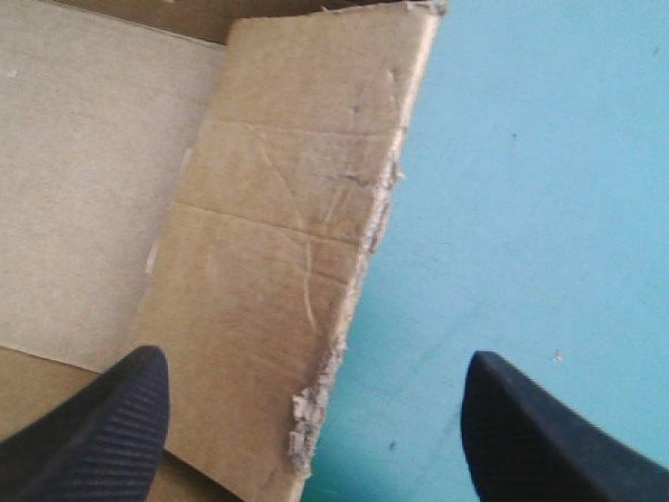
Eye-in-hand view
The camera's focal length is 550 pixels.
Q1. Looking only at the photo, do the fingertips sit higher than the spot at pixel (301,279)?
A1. No.

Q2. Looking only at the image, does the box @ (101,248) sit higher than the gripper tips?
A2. Yes.

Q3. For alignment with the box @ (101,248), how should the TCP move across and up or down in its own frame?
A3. It's 10.6 centimeters to the left and 2.8 centimeters down in the gripper's frame.

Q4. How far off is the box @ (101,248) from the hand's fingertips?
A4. Distance is 19.0 centimeters.

